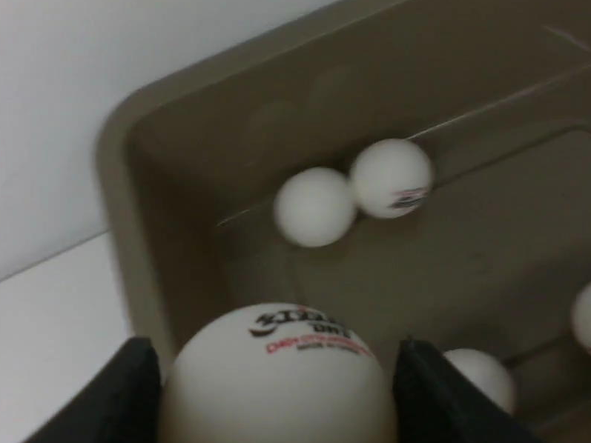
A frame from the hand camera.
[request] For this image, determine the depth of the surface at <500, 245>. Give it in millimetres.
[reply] 341 millimetres
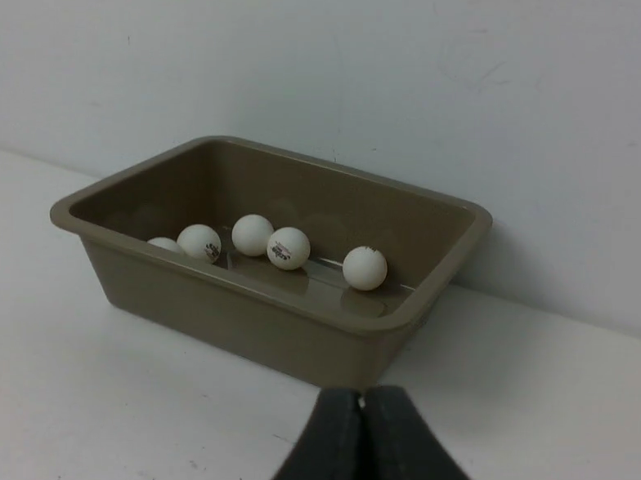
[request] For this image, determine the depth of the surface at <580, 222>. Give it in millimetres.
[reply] 623 millimetres
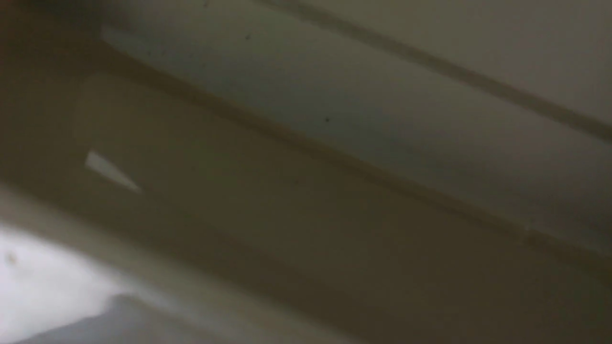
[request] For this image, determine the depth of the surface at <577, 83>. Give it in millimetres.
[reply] 123 millimetres
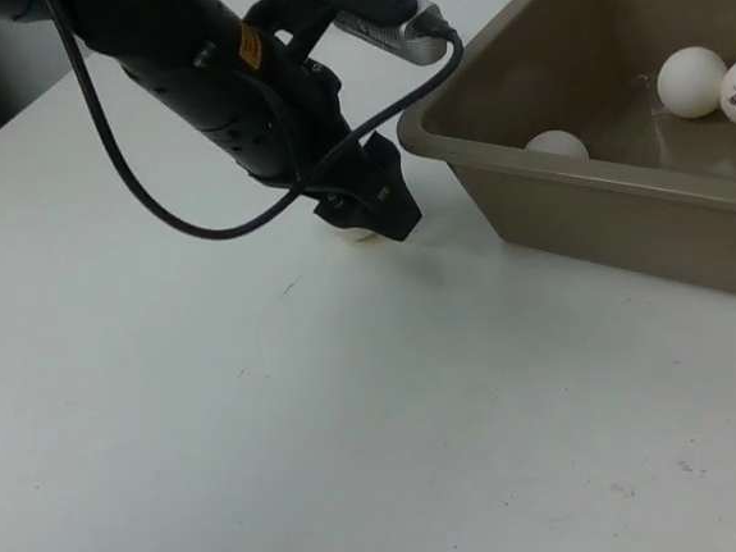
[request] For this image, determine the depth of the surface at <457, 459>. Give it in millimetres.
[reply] 557 millimetres
